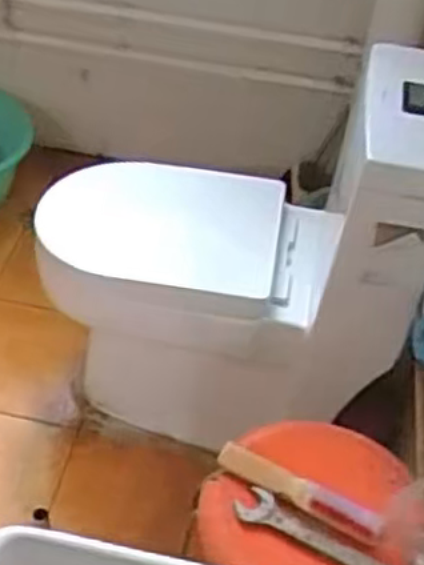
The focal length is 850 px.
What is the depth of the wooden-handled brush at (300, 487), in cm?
101.9
